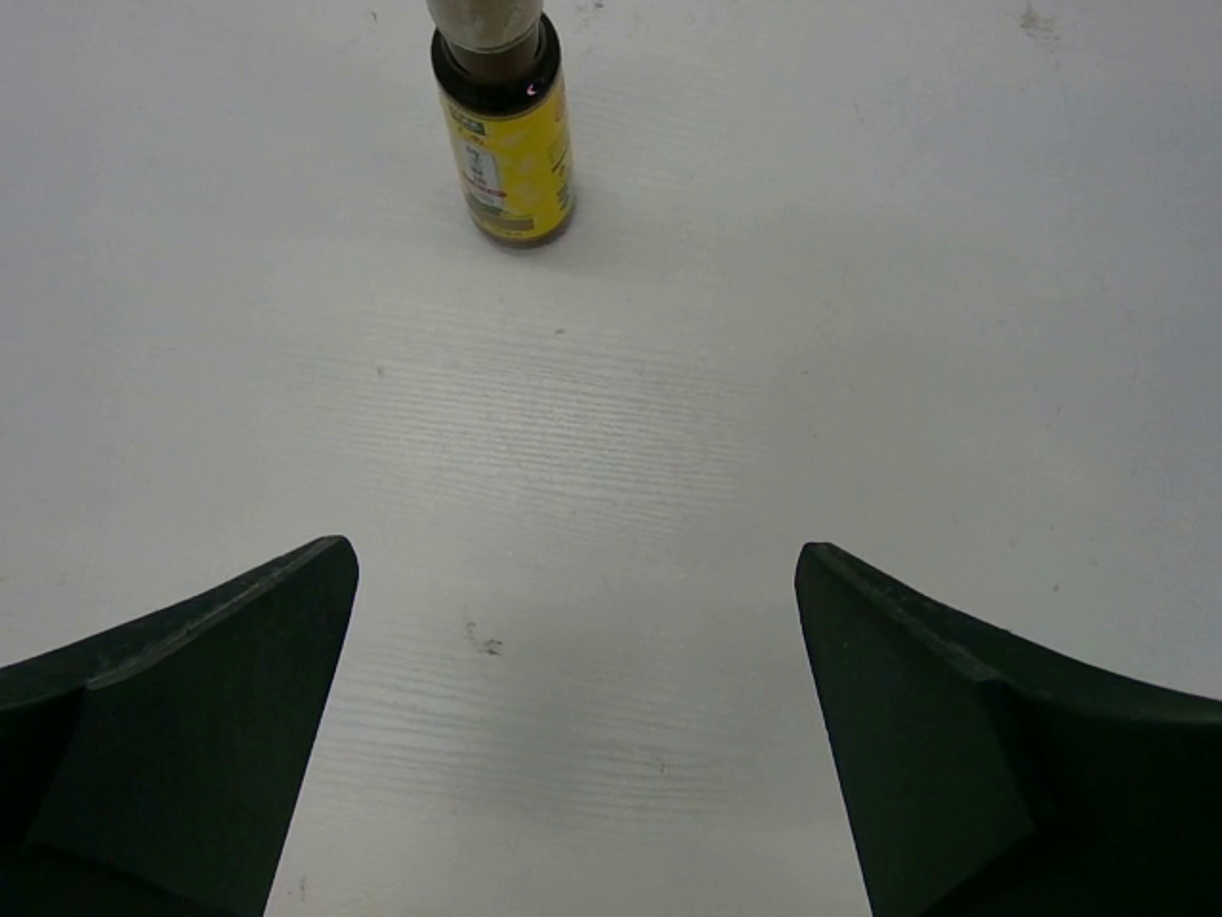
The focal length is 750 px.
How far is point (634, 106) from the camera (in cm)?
31.3
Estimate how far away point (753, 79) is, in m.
0.32
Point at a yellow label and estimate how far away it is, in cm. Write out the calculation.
Pixel: (516, 161)
Opposite edges: (458, 171), (570, 156)
Apparent size = √((570 - 458)² + (171 - 156)²) = 113 px
Physical size ≈ 3.8 cm
Depth = focal length × physical size / apparent size = 750 × 3.8 / 113 = 25.2 cm
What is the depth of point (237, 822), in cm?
10.3
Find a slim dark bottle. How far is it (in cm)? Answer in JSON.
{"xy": [499, 71], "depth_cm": 19.5}
